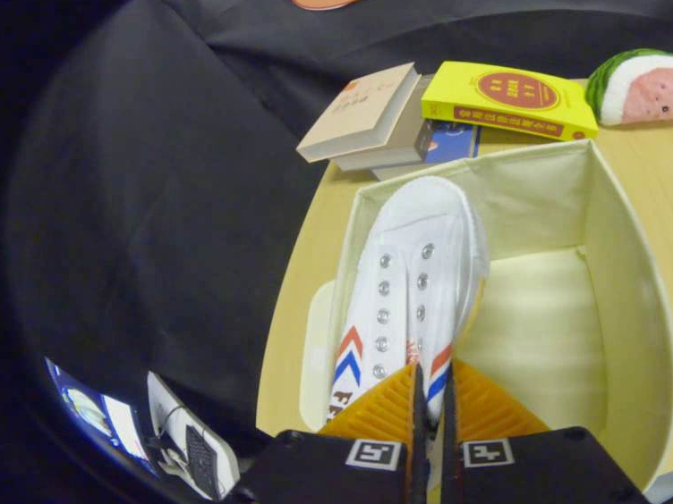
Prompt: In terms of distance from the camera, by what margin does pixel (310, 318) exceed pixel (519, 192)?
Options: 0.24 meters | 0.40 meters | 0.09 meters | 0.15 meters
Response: 0.24 meters

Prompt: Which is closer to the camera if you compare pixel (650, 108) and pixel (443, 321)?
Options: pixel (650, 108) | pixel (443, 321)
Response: pixel (443, 321)

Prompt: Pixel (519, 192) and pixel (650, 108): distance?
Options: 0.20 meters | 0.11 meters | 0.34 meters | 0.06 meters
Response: 0.34 meters

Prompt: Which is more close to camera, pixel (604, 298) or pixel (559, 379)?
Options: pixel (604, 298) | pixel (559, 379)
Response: pixel (604, 298)

